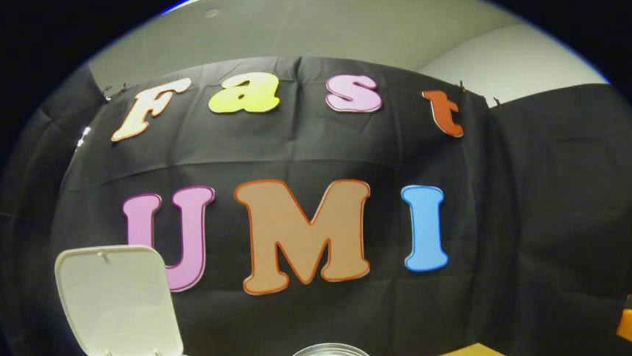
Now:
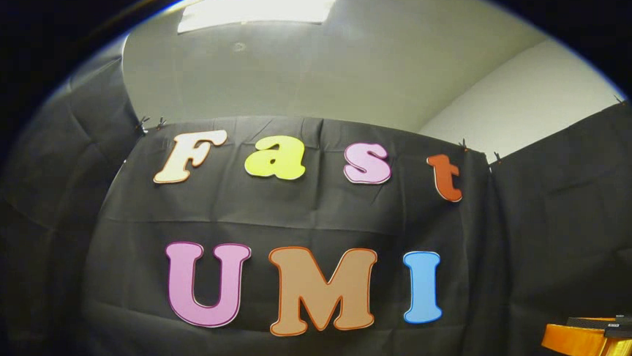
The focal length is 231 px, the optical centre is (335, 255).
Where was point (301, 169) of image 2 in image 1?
[275, 101]
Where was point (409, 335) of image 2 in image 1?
[411, 285]
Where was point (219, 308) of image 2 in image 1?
[183, 266]
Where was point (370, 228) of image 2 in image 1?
[360, 158]
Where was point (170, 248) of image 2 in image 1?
[126, 205]
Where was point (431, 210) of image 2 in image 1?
[431, 143]
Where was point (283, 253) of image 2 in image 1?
[252, 189]
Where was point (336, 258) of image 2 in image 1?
[320, 191]
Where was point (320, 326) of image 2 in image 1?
[305, 278]
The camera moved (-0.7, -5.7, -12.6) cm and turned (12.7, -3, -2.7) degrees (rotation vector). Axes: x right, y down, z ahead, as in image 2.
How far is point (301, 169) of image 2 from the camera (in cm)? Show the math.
Same point in image 1: (275, 101)
Lens distortion: too large to triangulate
Depth by eye ~ 76.2 cm
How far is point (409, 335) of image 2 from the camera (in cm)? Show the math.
Same point in image 1: (411, 285)
Lens distortion: too large to triangulate
Depth by eye ~ 70.1 cm
